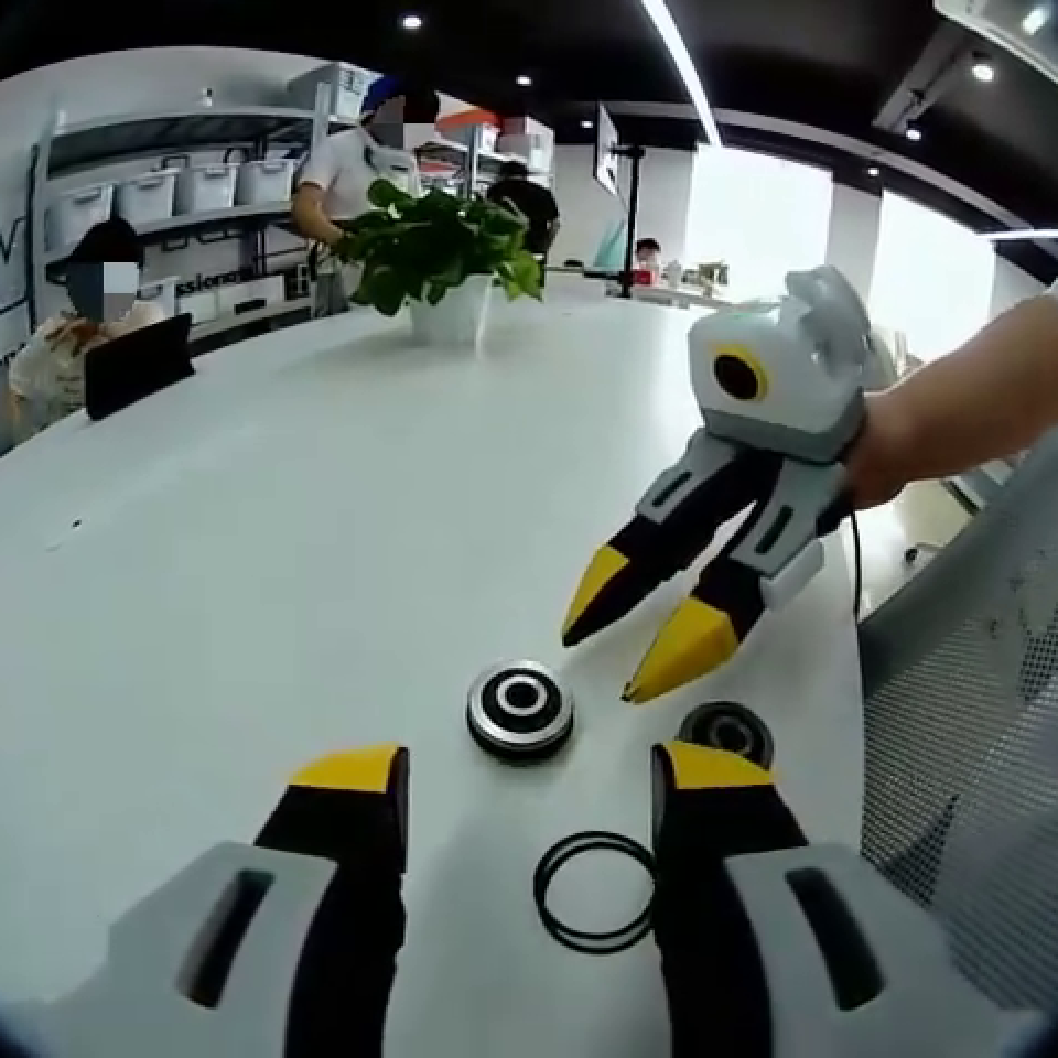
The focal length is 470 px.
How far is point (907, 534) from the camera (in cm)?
179.3
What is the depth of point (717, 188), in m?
3.92
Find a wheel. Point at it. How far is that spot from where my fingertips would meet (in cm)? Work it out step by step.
Where the fingertips would meet: pixel (563, 754), depth: about 11.6 cm
Wheel: pixel (519, 710), depth: about 16.9 cm
Ahead = object depth - fingertip depth = 16.9 - 11.6 = 5.3 cm
Right of the fingertips: about -1.6 cm
Down from the fingertips: about 0.8 cm
Distance = sqrt(ahead^2 + right^2 + down^2) = sqrt(5.3^2 + (-1.6)^2 + 0.8^2) = 5.6 cm
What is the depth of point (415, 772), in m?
0.16
